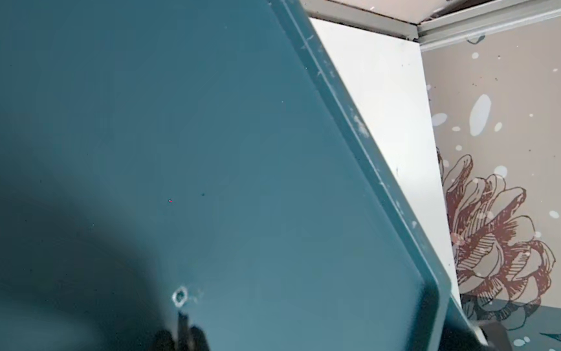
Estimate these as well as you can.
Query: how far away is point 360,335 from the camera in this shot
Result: The depth is 0.161 meters.
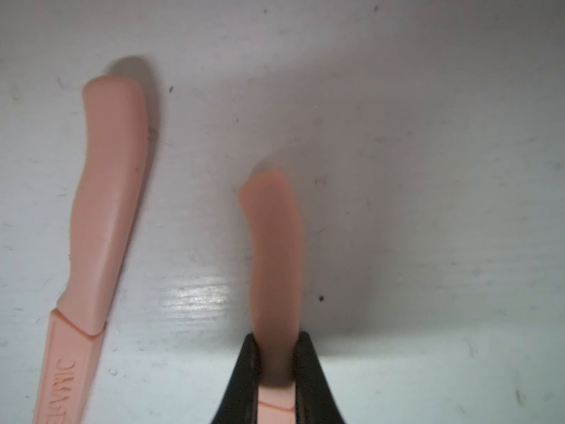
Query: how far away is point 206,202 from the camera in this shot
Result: The depth is 0.076 meters.
